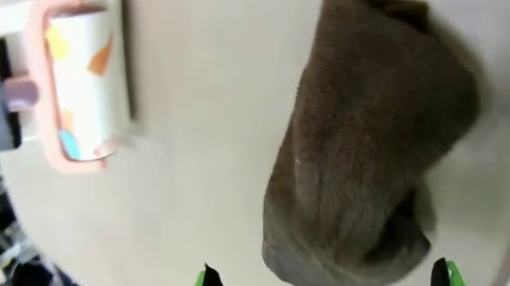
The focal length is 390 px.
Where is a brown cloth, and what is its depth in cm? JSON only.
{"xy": [388, 100], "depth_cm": 14.5}
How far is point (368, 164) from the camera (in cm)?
14.5
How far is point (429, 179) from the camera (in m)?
0.190
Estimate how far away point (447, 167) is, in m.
0.183
